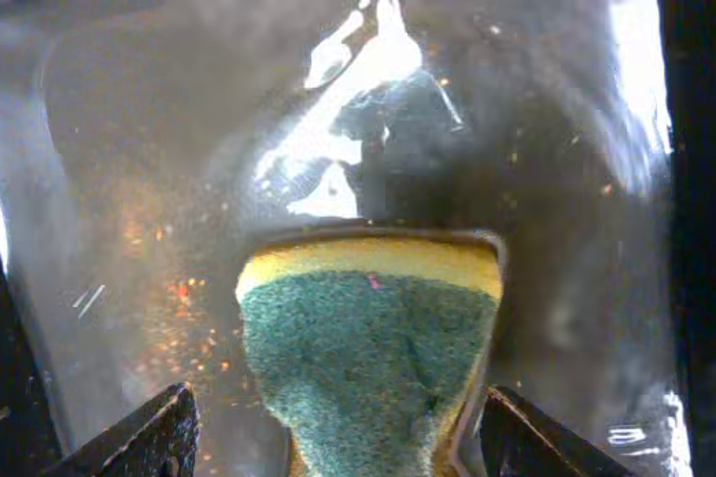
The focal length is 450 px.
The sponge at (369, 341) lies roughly 18 millimetres from the fingertips.
